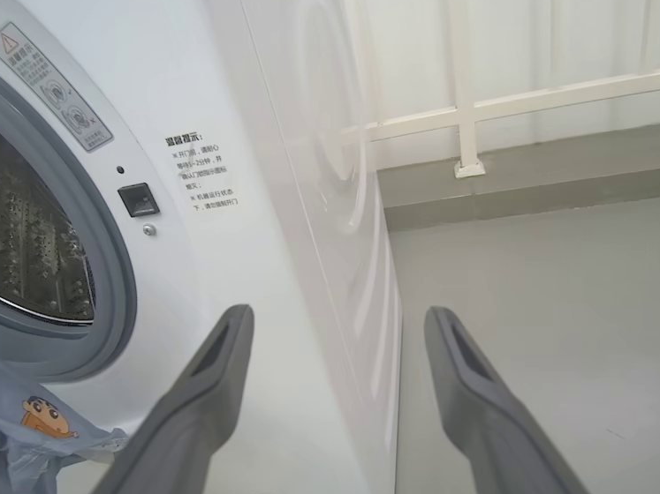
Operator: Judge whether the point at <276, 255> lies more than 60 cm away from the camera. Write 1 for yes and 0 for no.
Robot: 0
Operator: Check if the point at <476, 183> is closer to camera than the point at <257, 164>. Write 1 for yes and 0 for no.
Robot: 0
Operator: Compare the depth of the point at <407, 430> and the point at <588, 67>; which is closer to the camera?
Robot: the point at <407, 430>
